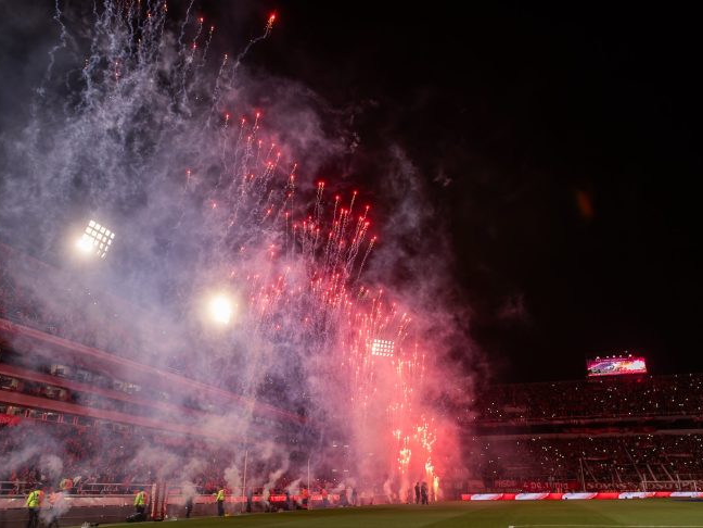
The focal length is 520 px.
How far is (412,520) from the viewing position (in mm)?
17661

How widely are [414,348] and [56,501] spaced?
32951 mm

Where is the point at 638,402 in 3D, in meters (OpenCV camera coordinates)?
(31.19, 15.05, 55.66)

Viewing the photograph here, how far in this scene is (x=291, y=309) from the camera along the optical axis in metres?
32.2

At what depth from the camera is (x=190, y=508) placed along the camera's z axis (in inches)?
916

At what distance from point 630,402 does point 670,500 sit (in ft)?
82.7

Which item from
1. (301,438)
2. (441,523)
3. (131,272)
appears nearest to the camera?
(441,523)

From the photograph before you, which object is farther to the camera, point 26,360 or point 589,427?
point 589,427

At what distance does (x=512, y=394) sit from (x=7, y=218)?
54761mm

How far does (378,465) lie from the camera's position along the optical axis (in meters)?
44.3

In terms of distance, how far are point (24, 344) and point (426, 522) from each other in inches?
747

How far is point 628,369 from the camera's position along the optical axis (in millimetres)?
58463

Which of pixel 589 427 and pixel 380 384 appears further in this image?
pixel 589 427

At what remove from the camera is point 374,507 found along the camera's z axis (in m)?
29.9

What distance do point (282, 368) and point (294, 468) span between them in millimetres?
7760

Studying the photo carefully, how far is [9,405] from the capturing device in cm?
2317

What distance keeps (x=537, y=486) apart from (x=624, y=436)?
44.5 ft

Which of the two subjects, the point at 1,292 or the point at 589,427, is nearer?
the point at 1,292

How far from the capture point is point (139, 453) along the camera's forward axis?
28311 millimetres

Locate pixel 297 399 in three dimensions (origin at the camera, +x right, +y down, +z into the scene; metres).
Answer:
(-4.55, 11.48, 44.06)

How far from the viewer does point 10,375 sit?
23.1 metres

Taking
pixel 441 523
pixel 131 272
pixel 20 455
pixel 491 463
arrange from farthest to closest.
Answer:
pixel 491 463 → pixel 131 272 → pixel 20 455 → pixel 441 523

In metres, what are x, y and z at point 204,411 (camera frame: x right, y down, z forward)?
(-9.68, 9.71, 34.35)
